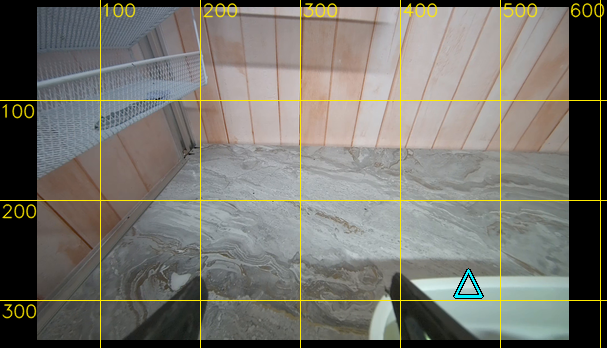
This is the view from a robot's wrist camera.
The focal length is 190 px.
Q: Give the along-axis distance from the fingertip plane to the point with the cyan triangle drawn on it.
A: 2.6 cm
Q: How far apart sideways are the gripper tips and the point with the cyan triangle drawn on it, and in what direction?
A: 12.5 cm right
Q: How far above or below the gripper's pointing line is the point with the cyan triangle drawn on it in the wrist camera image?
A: 3.8 cm down
